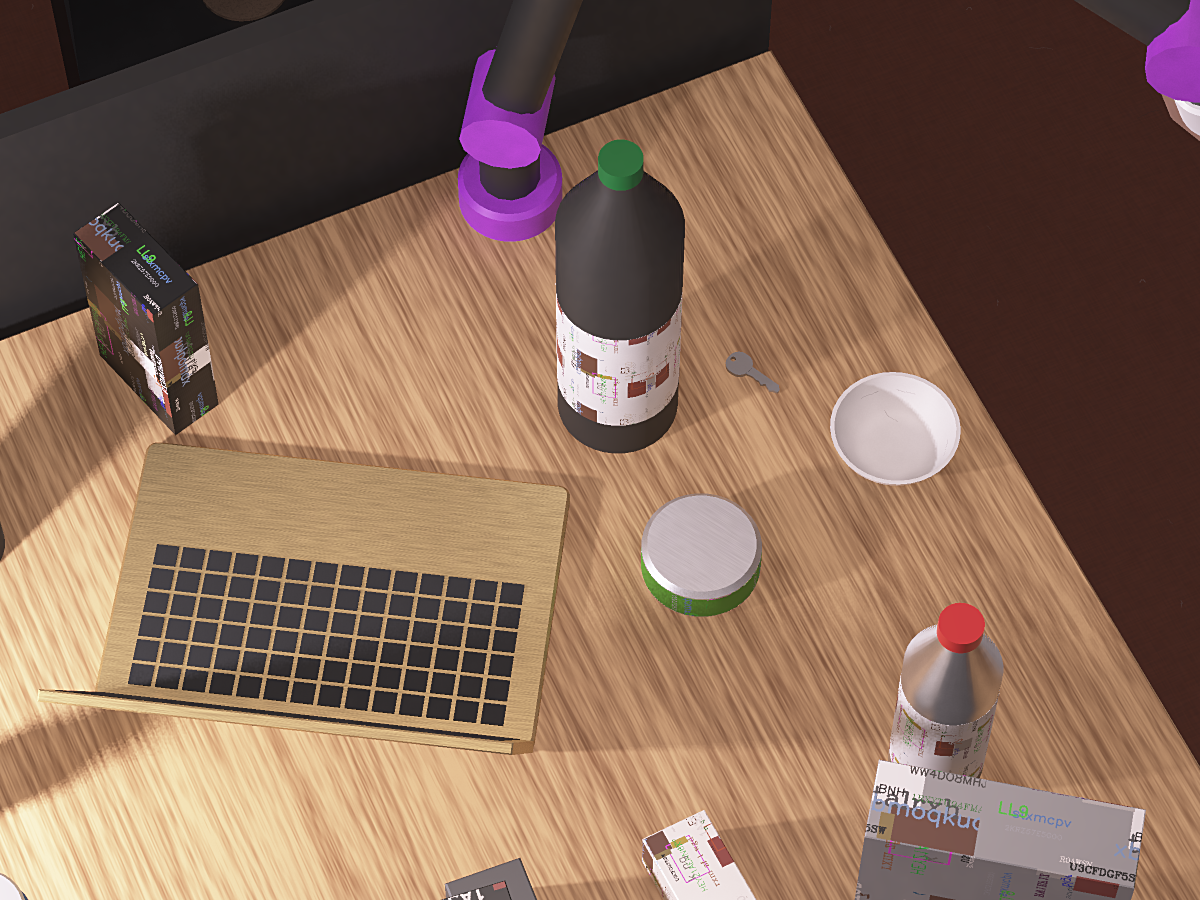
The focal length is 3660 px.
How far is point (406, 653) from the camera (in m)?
2.556
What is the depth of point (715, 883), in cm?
244.1
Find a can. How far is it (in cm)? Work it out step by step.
Position in the image: (701, 555)
Opposite edges: (701, 493), (701, 616)
Size in the image = 616 - 493 = 123 px
Physical size ≈ 8.9 cm
Depth = focal length · physical size / size in the image = 3660 · 8.9 / 123 = 264.8 cm
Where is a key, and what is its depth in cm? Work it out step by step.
Position in the image: (747, 369)
Opposite edges: (727, 358), (774, 382)
Size in the image = √((774 - 727)² + (382 - 358)²) = 53 px
Physical size ≈ 3.9 cm
Depth = focal length · physical size / size in the image = 3660 · 3.9 / 53 = 269.3 cm
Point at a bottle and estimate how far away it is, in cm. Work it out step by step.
Position in the image: (619, 304)
Opposite edges: (556, 296), (681, 296)
Size in the image = 681 - 556 = 125 px
Physical size ≈ 8.6 cm
Depth = focal length · physical size / size in the image = 3660 · 8.6 / 125 = 251.8 cm
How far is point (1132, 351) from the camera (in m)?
3.752
